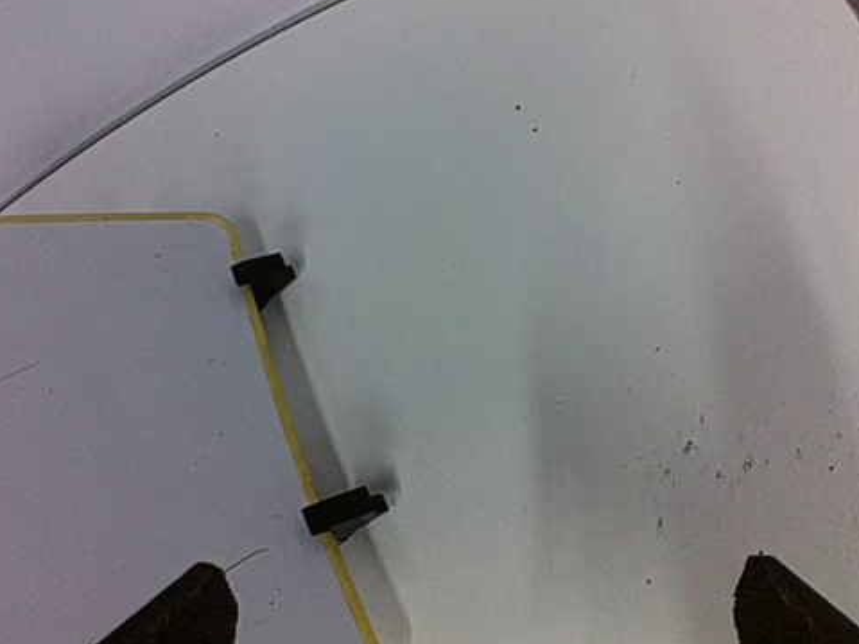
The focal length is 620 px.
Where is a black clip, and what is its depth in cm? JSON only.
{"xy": [266, 273], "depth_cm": 35.4}
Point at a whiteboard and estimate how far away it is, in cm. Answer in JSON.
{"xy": [106, 447], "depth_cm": 23.5}
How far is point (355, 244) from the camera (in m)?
0.36
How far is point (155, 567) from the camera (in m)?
0.22
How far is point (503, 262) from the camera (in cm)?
31.2
